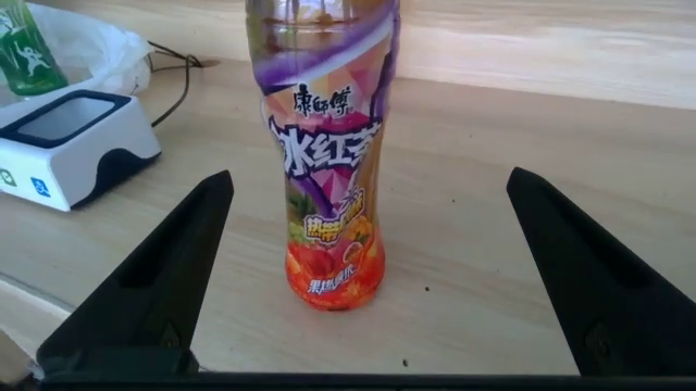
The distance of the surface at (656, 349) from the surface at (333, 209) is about 5 inches.
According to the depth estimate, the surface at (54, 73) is 20 inches from the camera.
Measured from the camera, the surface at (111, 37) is 22 inches away.
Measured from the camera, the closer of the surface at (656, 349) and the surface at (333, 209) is the surface at (656, 349).
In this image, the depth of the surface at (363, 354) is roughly 8 inches.
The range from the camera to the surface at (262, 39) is 5 inches.
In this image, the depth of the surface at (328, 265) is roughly 8 inches.
